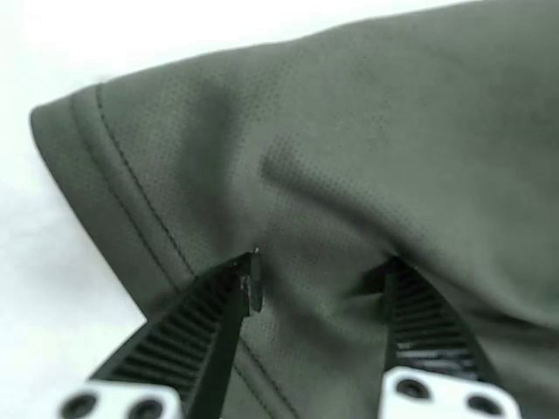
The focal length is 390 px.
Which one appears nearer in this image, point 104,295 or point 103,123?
point 103,123

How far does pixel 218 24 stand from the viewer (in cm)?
10.7

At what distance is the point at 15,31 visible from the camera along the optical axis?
0.10m

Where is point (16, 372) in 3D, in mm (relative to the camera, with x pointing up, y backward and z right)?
(-59, -144, -96)

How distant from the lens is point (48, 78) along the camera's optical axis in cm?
10.9

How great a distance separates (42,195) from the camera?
120 millimetres

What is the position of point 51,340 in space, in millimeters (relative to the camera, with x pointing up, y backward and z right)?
(-45, -138, -79)

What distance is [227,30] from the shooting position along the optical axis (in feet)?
0.35

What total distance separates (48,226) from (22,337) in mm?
46

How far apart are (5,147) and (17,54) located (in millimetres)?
27

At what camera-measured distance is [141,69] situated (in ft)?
0.36

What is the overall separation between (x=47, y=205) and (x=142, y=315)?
46 mm

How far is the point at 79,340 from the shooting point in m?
0.14

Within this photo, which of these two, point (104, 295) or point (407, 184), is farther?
point (104, 295)

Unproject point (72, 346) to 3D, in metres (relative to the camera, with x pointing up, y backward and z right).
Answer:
(-0.048, -0.139, -0.072)

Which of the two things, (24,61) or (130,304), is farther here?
(130,304)

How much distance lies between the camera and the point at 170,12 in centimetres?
10.5

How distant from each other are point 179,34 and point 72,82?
33mm

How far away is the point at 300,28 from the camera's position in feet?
0.37

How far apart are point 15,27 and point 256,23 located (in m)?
0.07
